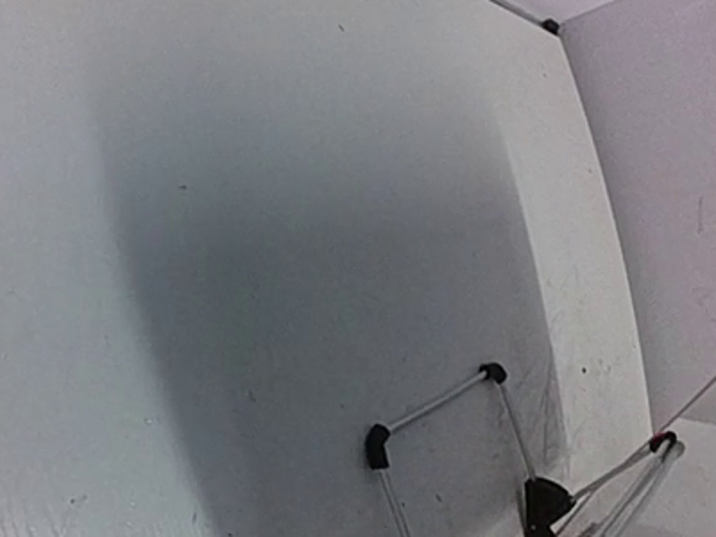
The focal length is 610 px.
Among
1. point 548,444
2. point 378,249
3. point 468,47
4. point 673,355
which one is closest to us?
point 378,249

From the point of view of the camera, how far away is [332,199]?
1.173ft

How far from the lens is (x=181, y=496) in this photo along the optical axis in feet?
0.81

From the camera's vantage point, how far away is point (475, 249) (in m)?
0.46

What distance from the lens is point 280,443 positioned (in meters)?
0.29

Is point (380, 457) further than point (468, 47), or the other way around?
point (468, 47)

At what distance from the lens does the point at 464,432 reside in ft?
1.34

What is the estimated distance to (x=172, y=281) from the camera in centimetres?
26.8

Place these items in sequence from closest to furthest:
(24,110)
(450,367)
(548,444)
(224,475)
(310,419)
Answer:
(24,110) → (224,475) → (310,419) → (450,367) → (548,444)

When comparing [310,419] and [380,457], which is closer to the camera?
[310,419]

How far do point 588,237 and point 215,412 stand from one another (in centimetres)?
51.6

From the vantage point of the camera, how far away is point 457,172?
1.544 ft

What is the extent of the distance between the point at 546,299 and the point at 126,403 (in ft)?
1.34

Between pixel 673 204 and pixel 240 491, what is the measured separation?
2.219ft

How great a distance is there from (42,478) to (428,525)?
246 millimetres

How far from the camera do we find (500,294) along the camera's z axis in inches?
18.88

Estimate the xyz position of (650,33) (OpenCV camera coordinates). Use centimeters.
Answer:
(39.4, -31.4, 71.3)

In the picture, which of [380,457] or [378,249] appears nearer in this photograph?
[380,457]

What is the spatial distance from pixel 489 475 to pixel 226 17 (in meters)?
0.35

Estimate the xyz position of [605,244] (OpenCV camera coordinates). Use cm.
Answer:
(30.1, -3.2, 70.1)

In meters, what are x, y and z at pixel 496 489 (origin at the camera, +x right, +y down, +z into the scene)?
(0.106, 0.162, 0.426)

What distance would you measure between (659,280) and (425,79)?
0.47m

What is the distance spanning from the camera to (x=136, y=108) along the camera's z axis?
10.71 inches
